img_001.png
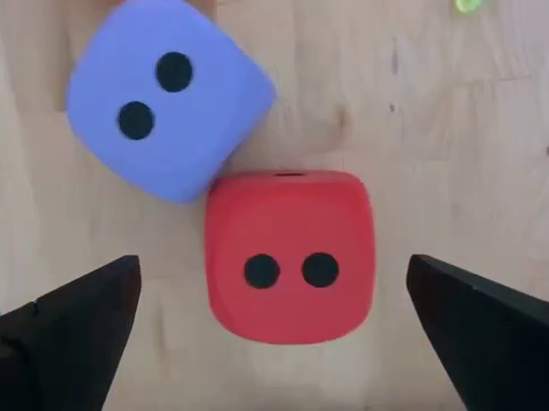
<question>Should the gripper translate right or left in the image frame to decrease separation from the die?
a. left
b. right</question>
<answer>a. left</answer>
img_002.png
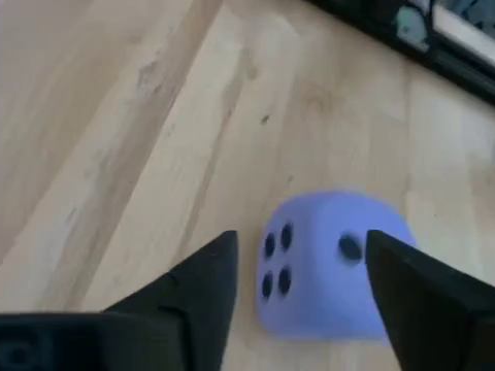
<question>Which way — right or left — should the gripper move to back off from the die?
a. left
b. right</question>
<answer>a. left</answer>
